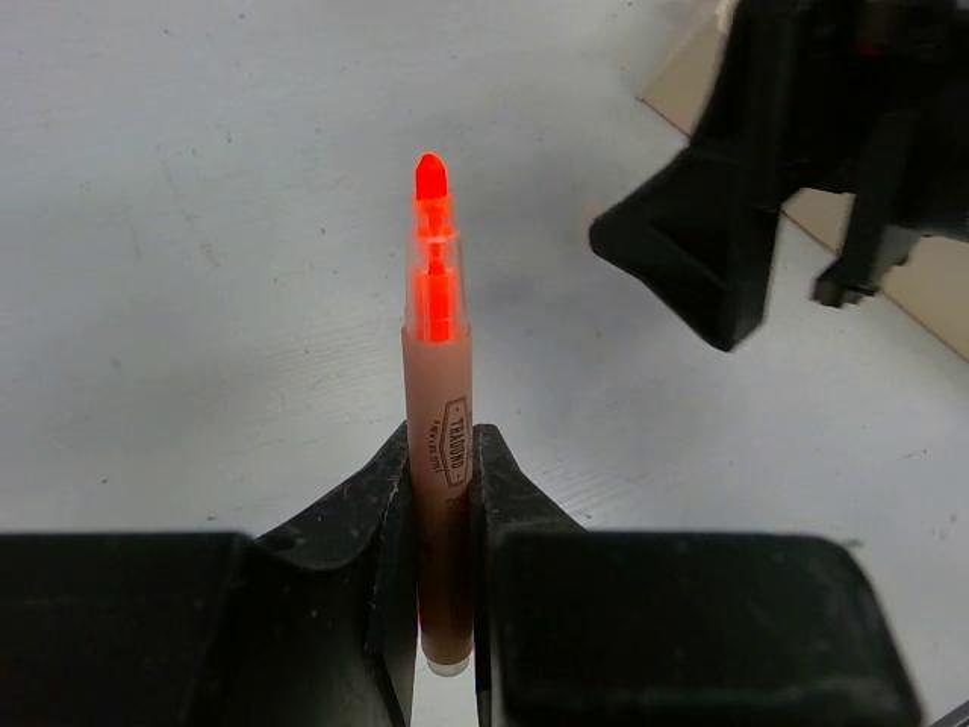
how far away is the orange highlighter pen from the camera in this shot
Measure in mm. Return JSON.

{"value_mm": 89}

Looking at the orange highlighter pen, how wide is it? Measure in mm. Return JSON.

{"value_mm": 10}

